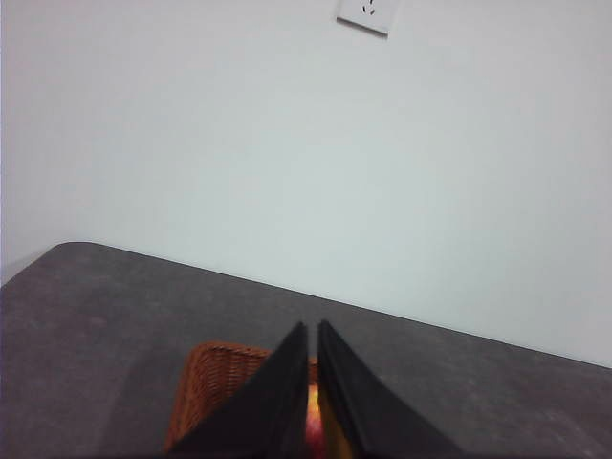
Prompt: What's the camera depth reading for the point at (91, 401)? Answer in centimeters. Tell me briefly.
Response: 44.9 centimetres or so.

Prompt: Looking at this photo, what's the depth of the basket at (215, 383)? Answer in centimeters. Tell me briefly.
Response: Close to 48.6 centimetres.

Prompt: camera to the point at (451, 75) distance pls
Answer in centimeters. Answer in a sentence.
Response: I'd estimate 70.9 centimetres.

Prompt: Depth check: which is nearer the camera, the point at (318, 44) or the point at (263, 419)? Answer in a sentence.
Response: The point at (263, 419) is nearer.

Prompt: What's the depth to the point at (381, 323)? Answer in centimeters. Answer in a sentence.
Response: The point at (381, 323) sits about 80.5 centimetres away.

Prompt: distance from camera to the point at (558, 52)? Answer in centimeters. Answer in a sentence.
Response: It's about 71.4 centimetres away.

